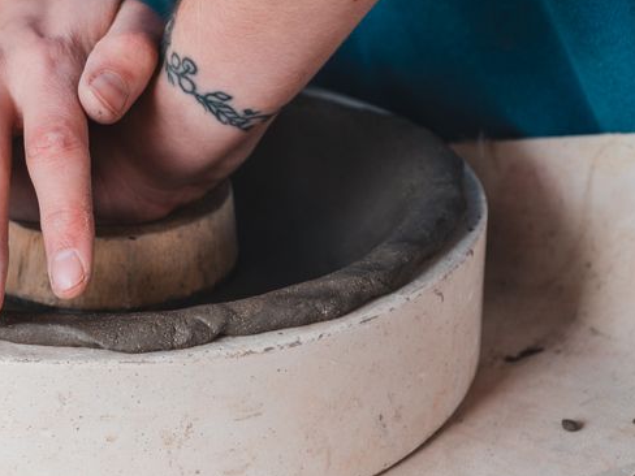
Operator: Length of the wooden disc near [135, 258] (longest side) (m)? Number only.
Robot: 0.09
Operator: Which of the dark grey clay near [289, 237] and the round plaster form near [90, 405] is at the greater distance from the camera?
Robot: dark grey clay
